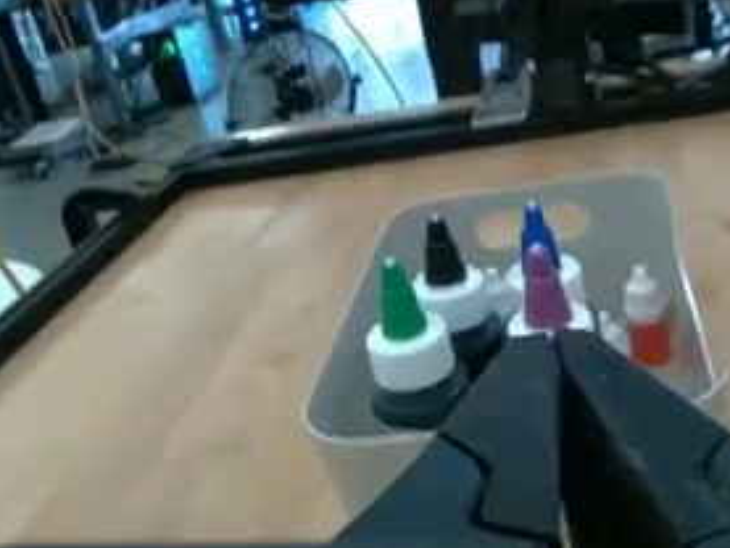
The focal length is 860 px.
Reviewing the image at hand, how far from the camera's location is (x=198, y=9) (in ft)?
15.400

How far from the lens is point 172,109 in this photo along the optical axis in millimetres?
4785

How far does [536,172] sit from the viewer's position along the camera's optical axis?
2.182ft

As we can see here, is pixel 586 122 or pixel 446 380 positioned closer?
pixel 446 380

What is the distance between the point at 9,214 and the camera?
12.854ft

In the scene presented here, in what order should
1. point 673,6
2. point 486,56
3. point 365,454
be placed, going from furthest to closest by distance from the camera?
point 486,56 → point 673,6 → point 365,454

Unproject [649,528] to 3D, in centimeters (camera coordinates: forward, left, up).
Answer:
(6.6, -2.2, -2.0)

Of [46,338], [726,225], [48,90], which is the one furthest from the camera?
[48,90]

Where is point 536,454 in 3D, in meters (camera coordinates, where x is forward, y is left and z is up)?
(0.072, -0.015, -0.015)

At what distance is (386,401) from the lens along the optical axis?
282mm

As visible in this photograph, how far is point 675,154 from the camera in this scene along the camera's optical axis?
62.9 centimetres

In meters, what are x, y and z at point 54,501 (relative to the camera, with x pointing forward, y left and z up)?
(0.435, 0.146, -0.107)

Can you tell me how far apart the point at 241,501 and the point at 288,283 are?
0.220 meters

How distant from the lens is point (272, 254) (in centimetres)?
64.5

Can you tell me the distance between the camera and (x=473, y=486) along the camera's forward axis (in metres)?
0.067

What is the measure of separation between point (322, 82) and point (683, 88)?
2.829 m

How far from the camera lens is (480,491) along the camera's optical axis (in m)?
0.066

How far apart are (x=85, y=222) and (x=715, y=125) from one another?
0.548 m

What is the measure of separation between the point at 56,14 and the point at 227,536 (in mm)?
4393

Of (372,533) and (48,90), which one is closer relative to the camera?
(372,533)

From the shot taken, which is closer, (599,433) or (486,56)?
(599,433)

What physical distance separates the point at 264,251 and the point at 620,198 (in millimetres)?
320

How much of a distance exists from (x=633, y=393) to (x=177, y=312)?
0.532 meters
